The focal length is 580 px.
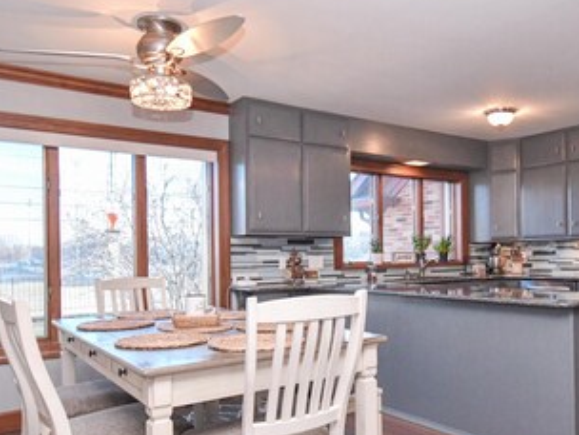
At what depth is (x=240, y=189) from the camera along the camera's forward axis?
15.1ft

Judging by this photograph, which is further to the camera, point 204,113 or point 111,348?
point 204,113

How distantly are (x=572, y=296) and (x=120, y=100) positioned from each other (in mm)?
3287

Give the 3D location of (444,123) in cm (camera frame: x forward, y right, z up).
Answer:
(529, 145, 87)

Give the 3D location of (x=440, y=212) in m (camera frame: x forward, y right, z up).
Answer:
(6.15, 1.66, 0.04)

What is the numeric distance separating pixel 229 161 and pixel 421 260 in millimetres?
1920

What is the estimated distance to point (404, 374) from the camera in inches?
145

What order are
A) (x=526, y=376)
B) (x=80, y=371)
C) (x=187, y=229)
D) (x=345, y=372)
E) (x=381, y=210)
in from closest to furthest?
1. (x=345, y=372)
2. (x=526, y=376)
3. (x=80, y=371)
4. (x=187, y=229)
5. (x=381, y=210)

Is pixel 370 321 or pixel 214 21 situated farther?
pixel 370 321

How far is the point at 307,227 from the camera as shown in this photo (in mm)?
4799

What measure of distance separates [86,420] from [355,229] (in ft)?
11.9

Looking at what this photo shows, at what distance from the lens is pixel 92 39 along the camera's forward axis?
340cm

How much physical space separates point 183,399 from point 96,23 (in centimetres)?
211

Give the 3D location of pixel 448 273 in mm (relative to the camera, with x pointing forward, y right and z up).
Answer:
(5917, 1691, -598)

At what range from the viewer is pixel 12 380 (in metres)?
3.82

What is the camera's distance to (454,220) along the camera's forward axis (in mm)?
6210

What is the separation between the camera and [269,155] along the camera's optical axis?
466 cm

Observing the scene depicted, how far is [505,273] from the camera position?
604 cm

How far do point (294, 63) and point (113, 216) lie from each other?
5.66 feet

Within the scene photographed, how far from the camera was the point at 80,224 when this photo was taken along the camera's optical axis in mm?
4220

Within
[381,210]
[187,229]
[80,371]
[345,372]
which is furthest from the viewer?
[381,210]

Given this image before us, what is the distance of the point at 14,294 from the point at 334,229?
2.44 metres

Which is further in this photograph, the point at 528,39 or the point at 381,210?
the point at 381,210
